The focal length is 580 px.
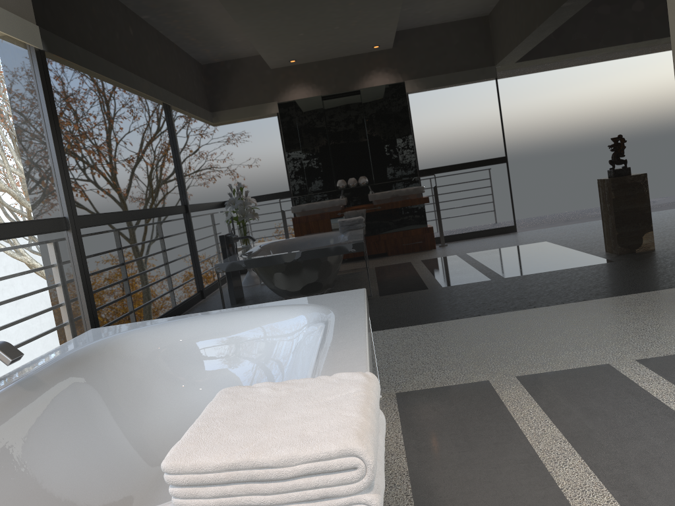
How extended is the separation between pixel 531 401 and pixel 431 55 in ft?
7.55

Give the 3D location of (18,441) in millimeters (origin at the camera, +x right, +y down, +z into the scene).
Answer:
(-978, 596, 1795)

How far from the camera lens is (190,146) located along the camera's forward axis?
386 cm

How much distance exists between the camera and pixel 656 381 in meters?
2.38

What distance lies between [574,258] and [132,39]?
3219 mm

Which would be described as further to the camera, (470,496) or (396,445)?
(396,445)

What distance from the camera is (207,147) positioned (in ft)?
12.6

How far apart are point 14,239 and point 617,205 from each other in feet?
42.2

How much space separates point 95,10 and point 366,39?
1.77 meters

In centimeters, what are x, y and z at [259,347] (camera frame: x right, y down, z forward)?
(-34, 44, 253)

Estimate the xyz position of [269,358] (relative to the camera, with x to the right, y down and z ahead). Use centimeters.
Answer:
(-29, 48, 250)

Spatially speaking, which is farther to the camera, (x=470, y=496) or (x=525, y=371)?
(x=525, y=371)

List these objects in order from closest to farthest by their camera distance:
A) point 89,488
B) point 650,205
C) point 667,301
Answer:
point 89,488, point 667,301, point 650,205

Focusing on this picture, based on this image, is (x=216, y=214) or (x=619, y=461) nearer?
(x=619, y=461)

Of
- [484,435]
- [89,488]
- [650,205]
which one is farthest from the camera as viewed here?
[650,205]

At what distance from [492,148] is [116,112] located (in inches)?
97.3

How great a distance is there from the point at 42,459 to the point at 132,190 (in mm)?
2352

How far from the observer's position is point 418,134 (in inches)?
149

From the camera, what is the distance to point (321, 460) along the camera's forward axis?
792 millimetres

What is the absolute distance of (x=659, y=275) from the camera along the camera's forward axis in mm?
3815

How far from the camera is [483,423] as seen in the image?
2.25 metres

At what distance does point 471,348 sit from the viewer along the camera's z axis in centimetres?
321

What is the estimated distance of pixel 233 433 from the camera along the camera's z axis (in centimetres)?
88
